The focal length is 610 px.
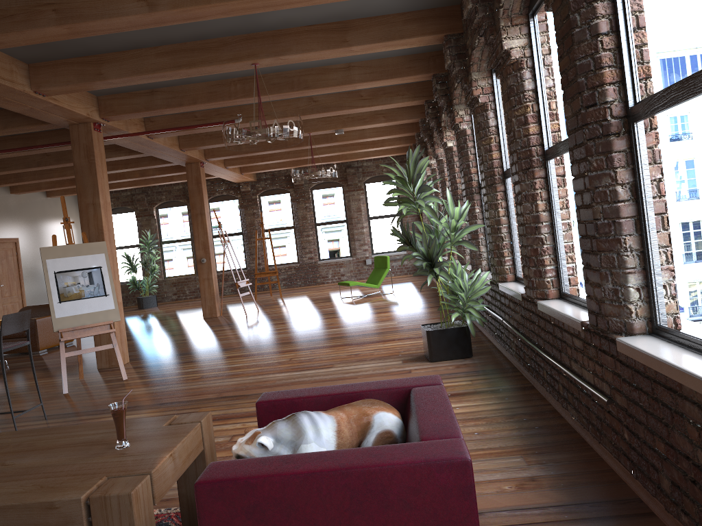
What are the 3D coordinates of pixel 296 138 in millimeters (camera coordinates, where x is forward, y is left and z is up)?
(6360, 571, 1009)

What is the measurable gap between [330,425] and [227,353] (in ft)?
18.1

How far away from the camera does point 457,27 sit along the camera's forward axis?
5853 mm

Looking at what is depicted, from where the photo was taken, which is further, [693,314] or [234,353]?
[234,353]

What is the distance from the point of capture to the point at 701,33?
85.3 inches

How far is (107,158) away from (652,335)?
9795mm

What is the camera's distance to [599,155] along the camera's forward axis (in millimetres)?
2875

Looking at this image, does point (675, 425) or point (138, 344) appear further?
point (138, 344)

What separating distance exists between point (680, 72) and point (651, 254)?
0.82m

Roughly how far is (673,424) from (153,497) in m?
1.95

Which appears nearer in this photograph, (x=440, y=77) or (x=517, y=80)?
(x=517, y=80)

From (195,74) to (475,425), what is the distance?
4.40m

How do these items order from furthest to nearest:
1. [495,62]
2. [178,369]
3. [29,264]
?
[29,264] > [178,369] > [495,62]

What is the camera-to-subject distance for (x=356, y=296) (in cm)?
1291

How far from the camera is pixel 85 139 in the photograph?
24.9 ft

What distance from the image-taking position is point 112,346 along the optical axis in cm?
676

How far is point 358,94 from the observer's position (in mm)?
8845

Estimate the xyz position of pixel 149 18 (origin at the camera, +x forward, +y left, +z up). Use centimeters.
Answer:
(462, 154, 165)

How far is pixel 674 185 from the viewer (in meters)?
2.44

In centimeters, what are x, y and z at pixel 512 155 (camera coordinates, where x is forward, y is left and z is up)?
(454, -121, 60)

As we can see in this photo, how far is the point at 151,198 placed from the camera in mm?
16928

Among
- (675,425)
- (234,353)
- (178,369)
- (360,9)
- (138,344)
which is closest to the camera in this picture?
(675,425)

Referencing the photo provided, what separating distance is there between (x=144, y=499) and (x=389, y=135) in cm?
1019
